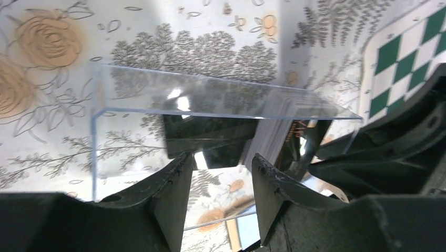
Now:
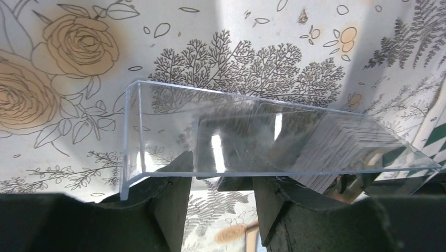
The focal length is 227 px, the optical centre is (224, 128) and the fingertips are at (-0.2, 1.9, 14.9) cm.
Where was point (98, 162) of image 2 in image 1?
[73, 148]
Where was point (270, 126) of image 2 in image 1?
[223, 101]
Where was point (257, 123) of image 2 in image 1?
[210, 100]
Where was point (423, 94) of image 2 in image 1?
[350, 69]
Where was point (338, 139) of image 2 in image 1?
[288, 113]
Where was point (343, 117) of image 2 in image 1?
[284, 92]
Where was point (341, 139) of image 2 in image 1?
[290, 113]
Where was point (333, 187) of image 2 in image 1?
[289, 155]
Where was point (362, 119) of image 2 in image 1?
[302, 93]
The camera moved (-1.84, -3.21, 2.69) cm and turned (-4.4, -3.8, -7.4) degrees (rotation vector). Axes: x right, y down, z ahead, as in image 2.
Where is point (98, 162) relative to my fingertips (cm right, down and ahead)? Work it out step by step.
In image 1: (73, 148)
Lens distortion: small
Corrected for the turn = (73, 148) rotated by (4.4, 3.8, 7.4) degrees = (94, 112)
Shift in y = 112 - 162 = -50 px
Pixels from centre = 112 - 128 = -16 px
Depth = (focal length * move down - pixels from centre * move ahead) / shift = (227 * (-3.21) - (-16) * 2.69) / (-50) = (-728.67 - (-43.04)) / (-50) = -685.63 / (-50) = 13.7 cm
Right of the camera = (x - centre x) * depth / focal length = (98 - 224) * 13.7 / 227 = -7.6 cm
Down from the camera = (y - centre y) * depth / focal length = (162 - 128) * 13.7 / 227 = 2.1 cm
From the fingertips = (right, down, depth) - fingertips = (-7.6, 2.1, 13.7) - (-0.2, 1.9, 14.9) = (-7.4, 0.2, -1.2) cm
If I closed now, would that point be between the fingertips? no
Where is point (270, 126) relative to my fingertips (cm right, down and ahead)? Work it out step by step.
In image 1: (223, 101)
Lens distortion: small
Corrected for the turn = (223, 101) rotated by (4.4, 3.8, 7.4) degrees = (243, 84)
Shift in y = 84 - 126 = -42 px
Pixels from centre = 84 - 128 = -44 px
Depth = (focal length * move down - pixels from centre * move ahead) / shift = (227 * (-3.21) - (-44) * 2.69) / (-42) = (-728.67 - (-118.36)) / (-42) = -610.31 / (-42) = 14.5 cm
Right of the camera = (x - centre x) * depth / focal length = (270 - 224) * 14.5 / 227 = 2.9 cm
Down from the camera = (y - centre y) * depth / focal length = (126 - 128) * 14.5 / 227 = -0.1 cm
From the fingertips = (right, down, depth) - fingertips = (2.9, -0.1, 14.5) - (-0.2, 1.9, 14.9) = (3.1, -2.0, -0.4) cm
If I closed now, would that point be between the fingertips? maybe
